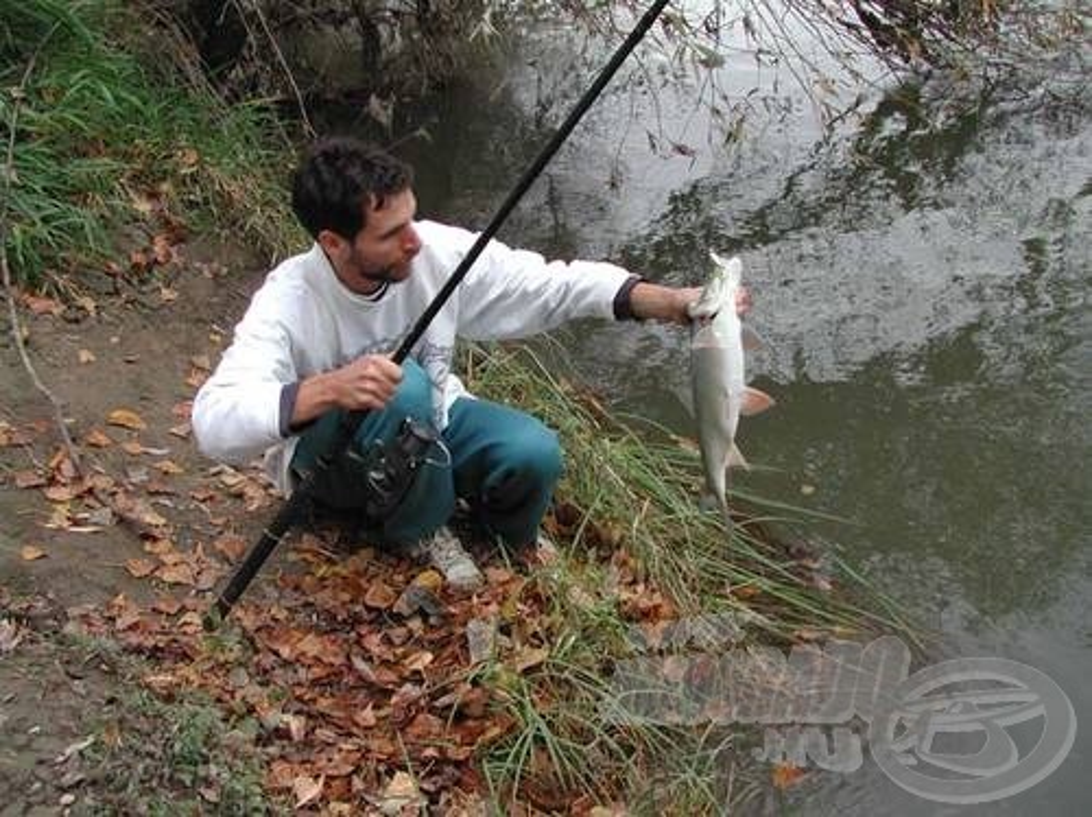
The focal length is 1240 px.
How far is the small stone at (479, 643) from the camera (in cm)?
398.1
